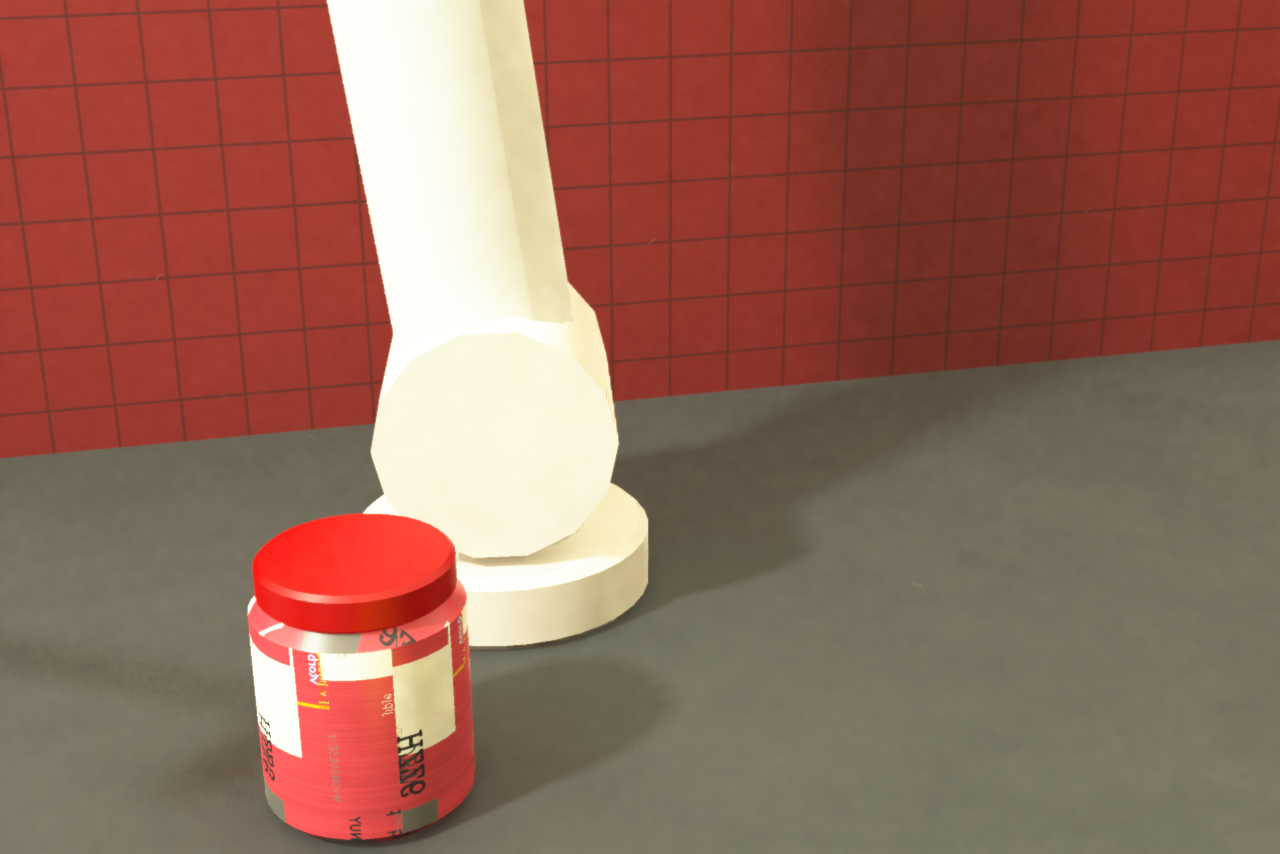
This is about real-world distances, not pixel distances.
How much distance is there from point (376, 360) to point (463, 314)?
0.288 m

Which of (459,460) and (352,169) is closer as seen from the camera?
(459,460)

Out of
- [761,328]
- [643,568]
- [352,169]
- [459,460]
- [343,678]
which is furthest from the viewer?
[761,328]

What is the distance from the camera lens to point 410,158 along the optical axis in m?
0.719

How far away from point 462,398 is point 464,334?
0.029 metres

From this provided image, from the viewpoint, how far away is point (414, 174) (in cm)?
72.2

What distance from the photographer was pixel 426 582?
2.008 ft

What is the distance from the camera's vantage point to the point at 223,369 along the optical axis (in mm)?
1000

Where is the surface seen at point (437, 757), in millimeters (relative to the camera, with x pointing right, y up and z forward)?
(-74, -121, 633)

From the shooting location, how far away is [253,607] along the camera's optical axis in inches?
24.83

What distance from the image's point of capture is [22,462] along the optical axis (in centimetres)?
98.1

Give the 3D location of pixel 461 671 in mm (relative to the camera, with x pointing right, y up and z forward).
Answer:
(-66, -90, 637)

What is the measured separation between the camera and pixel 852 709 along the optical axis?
72.4 cm

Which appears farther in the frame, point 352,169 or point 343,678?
point 352,169

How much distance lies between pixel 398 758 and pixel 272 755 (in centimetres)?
4.9

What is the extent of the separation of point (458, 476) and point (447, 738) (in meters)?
0.149

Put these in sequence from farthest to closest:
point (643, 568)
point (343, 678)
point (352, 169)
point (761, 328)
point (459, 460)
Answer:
1. point (761, 328)
2. point (352, 169)
3. point (643, 568)
4. point (459, 460)
5. point (343, 678)

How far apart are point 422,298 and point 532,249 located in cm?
5.2

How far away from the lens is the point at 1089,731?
27.84 inches

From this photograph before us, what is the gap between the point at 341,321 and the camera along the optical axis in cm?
100.6

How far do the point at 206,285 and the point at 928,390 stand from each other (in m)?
0.440

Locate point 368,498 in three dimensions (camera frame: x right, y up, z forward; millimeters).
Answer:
(-146, -38, 931)

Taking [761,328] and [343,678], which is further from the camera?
[761,328]
